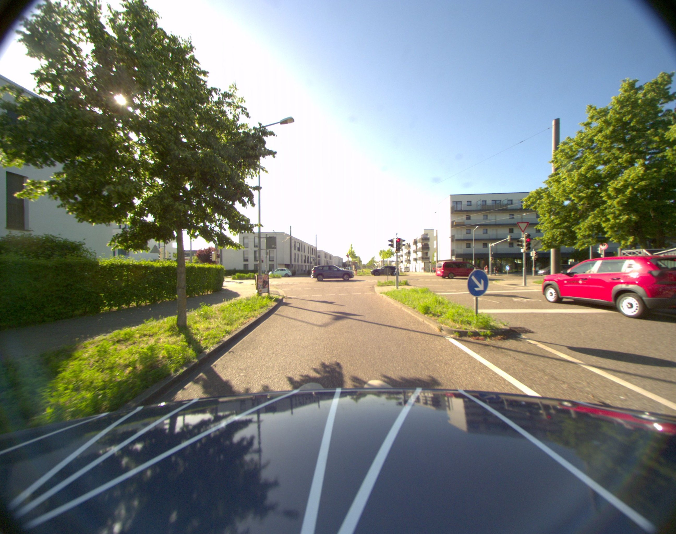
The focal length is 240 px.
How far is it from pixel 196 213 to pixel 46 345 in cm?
390

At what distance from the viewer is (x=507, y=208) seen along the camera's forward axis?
46.2m

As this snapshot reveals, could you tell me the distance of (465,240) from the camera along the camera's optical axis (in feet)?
160

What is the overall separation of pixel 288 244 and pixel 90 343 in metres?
48.4

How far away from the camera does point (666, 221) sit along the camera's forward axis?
11303mm

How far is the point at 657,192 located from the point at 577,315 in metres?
12.9

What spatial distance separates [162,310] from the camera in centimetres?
843

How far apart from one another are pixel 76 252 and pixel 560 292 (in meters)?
16.5

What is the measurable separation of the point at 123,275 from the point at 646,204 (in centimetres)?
2273

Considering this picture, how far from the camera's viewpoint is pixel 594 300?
682cm

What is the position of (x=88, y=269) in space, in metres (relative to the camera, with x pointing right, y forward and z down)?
(-7.11, 6.73, 0.01)

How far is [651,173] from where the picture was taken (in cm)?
1081

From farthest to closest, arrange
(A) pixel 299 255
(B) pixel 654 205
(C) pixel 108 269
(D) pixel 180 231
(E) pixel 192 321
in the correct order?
1. (A) pixel 299 255
2. (B) pixel 654 205
3. (C) pixel 108 269
4. (E) pixel 192 321
5. (D) pixel 180 231

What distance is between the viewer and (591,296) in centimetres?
692

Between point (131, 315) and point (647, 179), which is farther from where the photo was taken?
point (647, 179)

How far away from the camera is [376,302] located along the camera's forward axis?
9.95 metres

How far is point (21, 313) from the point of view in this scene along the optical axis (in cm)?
546

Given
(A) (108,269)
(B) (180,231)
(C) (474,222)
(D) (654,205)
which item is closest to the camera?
(B) (180,231)

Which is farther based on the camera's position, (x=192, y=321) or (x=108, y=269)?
(x=108, y=269)

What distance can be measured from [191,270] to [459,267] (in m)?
25.0

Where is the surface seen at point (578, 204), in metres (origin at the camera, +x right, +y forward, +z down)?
(14.07, 13.98, -3.83)

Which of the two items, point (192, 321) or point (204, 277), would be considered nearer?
point (192, 321)

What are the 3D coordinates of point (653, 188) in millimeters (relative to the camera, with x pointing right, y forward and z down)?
(16232, 12253, -4166)
